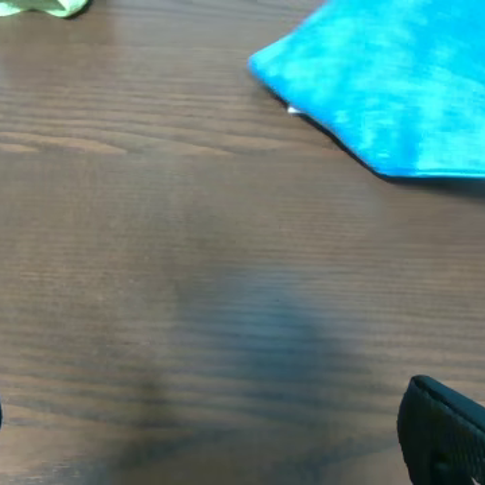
Where does the cloth located at 464,88 sit laterally compared with the fingertips? Reply in plain English.
Answer:
It comes to 166 mm right.
Along the approach axis, how far is the cloth located at 464,88 ahead of the jaws? Reply in plain English.
Answer:
Roughly 213 mm.
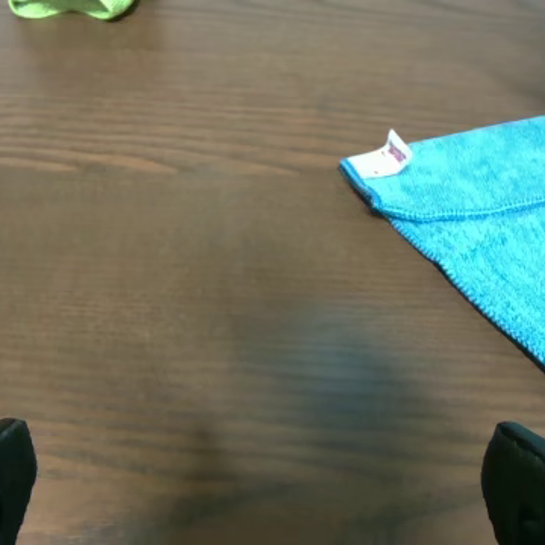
Where does the cloth located at 535,203 sit laterally compared with the fingertips? Reply in plain English.
Answer:
It comes to 165 mm right.
Along the approach axis, how far is the cloth located at 535,203 ahead of the jaws? Reply in plain English.
Answer:
Roughly 207 mm.
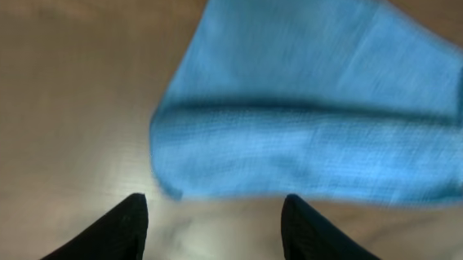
Where does the cloth located at 313,108 sit laterally compared with the fingertips? Reply in plain English.
Answer:
It comes to 104 mm right.
Along the approach axis, how far is the cloth located at 313,108 ahead of the jaws? Reply in plain English.
Answer:
Roughly 174 mm.
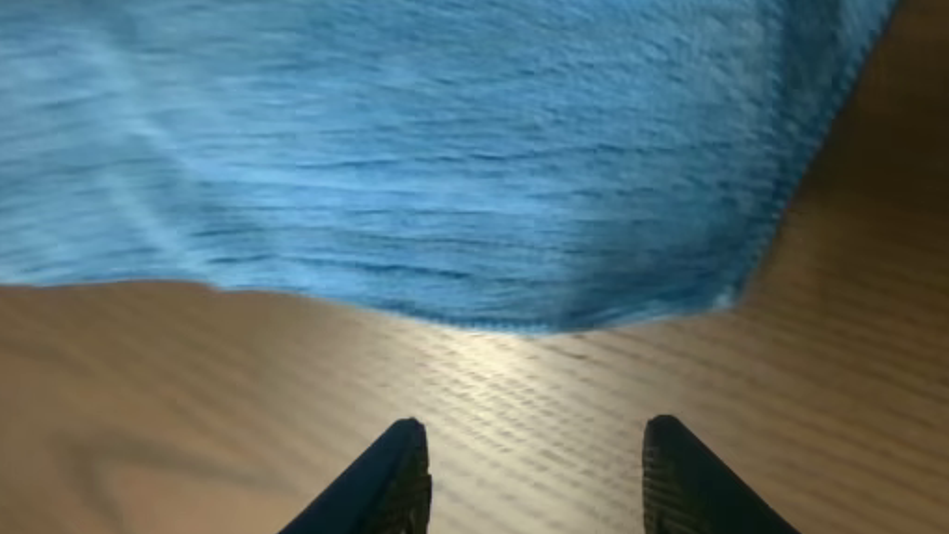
Where does the cloth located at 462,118 sit laterally compared with the fingertips? Reply in plain English.
Answer:
It comes to 15 mm left.
Along the approach axis, how far is the cloth ahead of the jaws? Reply in plain English.
Answer:
Roughly 62 mm.
